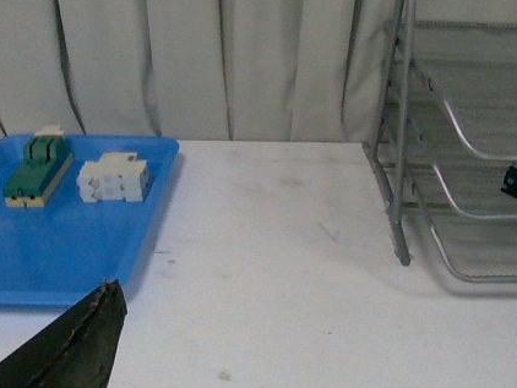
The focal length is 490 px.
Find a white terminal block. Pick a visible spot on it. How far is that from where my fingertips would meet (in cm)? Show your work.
Where the fingertips would meet: at (313, 287), depth ≈ 10.2 cm
White terminal block: at (116, 176), depth ≈ 59.1 cm
Ahead = object depth − fingertip depth = 59.1 − 10.2 = 48.9 cm
Right of the fingertips ≈ -19.4 cm
Down from the fingertips ≈ -3.1 cm
Distance = √(ahead² + right² + down²) = √(48.9² + (-19.4)² + (-3.1)²) = 52.7 cm
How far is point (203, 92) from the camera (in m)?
0.704
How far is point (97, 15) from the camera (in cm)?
63.9
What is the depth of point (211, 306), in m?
0.459
